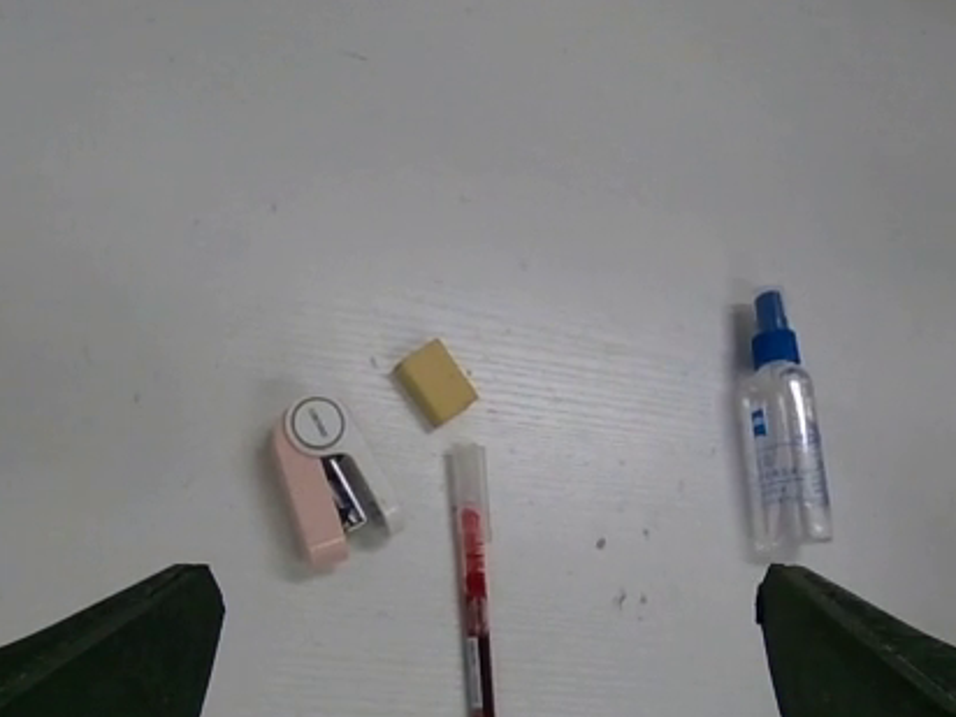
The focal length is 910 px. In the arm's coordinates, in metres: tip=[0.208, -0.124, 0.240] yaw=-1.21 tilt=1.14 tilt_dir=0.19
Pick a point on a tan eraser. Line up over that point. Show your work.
Tan eraser: pixel (437, 384)
Spot straight below the gripper: (309, 646)
Offset right in the image ≈ 0.047 m
Offset up in the image ≈ 0.111 m
Image right, in the arm's axes = (cos(yaw), sin(yaw)) = (cos(-1.21), sin(-1.21)) = (0.353, -0.936)
Image up, in the arm's axes = (-sin(yaw), cos(yaw)) = (0.936, 0.353)
Move = offset right × image right + offset up × image up = 0.047 × (0.353, -0.936) + 0.111 × (0.936, 0.353) = (0.120, -0.005) m
New position = tip + move = (0.208, -0.124) + (0.120, -0.005) = (0.328, -0.129) m
Length of the move = √(0.120² + (-0.005)²) = 0.120 m
Lined up already (within 0.02 m)? 0.120 ≥ 0.02, so no
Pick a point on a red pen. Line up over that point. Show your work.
Red pen: pixel (467, 458)
Spot straight below the gripper: (309, 646)
Offset right in the image ≈ 0.063 m
Offset up in the image ≈ 0.082 m
Image right, in the arm's axes = (cos(yaw), sin(yaw)) = (cos(-1.21), sin(-1.21)) = (0.353, -0.936)
Image up, in the arm's axes = (-sin(yaw), cos(yaw)) = (0.936, 0.353)
Move = offset right × image right + offset up × image up = 0.063 × (0.353, -0.936) + 0.082 × (0.936, 0.353) = (0.099, -0.030) m
New position = tip + move = (0.208, -0.124) + (0.099, -0.030) = (0.307, -0.154) m
Length of the move = √(0.099² + (-0.030)²) = 0.103 m
Lined up already (within 0.02 m)? 0.103 ≥ 0.02, so no
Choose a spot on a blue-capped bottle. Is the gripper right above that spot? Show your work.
Blue-capped bottle: pixel (778, 402)
Spot straight below the gripper: (309, 646)
Offset right in the image ≈ 0.216 m
Offset up in the image ≈ 0.117 m
Image right, in the arm's axes = (cos(yaw), sin(yaw)) = (cos(-1.21), sin(-1.21)) = (0.353, -0.936)
Image up, in the arm's axes = (-sin(yaw), cos(yaw)) = (0.936, 0.353)
Move = offset right × image right + offset up × image up = 0.216 × (0.353, -0.936) + 0.117 × (0.936, 0.353) = (0.186, -0.161) m
New position = tip + move = (0.208, -0.124) + (0.186, -0.161) = (0.394, -0.285) m
Length of the move = √(0.186² + (-0.161)²) = 0.246 m
Lined up (within 0.02 m)? 0.246 ≥ 0.02, so no
